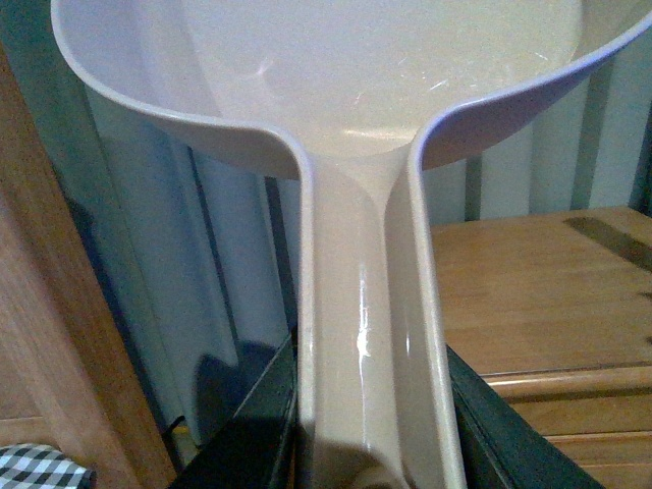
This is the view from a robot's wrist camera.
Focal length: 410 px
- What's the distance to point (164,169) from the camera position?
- 733 millimetres
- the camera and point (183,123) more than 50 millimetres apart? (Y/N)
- Y
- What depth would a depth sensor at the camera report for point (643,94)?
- 661 millimetres
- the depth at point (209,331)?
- 880 millimetres
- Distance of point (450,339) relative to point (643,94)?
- 552 millimetres
